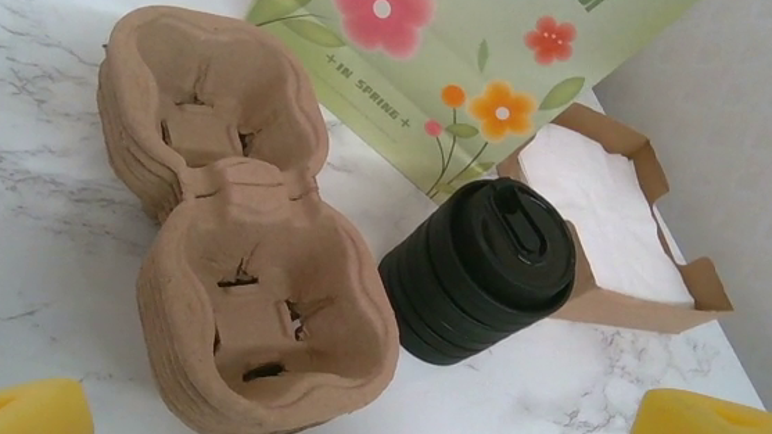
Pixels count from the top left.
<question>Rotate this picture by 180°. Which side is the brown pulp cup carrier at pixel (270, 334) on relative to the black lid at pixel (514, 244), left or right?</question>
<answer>right</answer>
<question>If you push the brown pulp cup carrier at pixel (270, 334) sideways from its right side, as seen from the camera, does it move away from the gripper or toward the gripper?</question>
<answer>away from the gripper</answer>
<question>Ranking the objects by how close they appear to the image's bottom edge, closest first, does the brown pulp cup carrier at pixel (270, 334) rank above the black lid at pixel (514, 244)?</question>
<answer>yes</answer>
